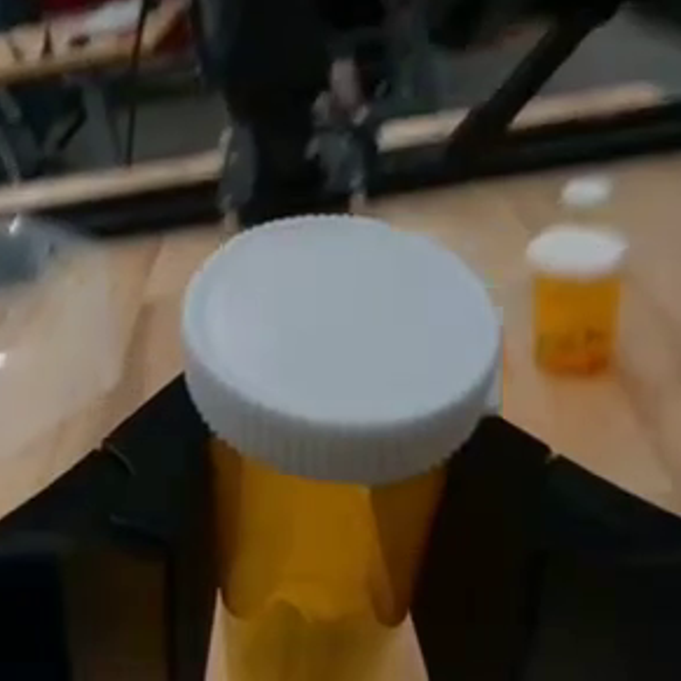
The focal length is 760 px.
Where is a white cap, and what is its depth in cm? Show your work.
Location: (342, 319)
Endpoints: (186, 349), (499, 349)
Apparent size = 499 - 186 = 313 px
Actual size ≈ 2.6 cm
Depth = focal length · actual size / apparent size = 760 · 2.6 / 313 = 6.3 cm
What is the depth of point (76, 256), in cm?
49.5
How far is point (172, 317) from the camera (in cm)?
53.3
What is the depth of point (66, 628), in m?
0.037
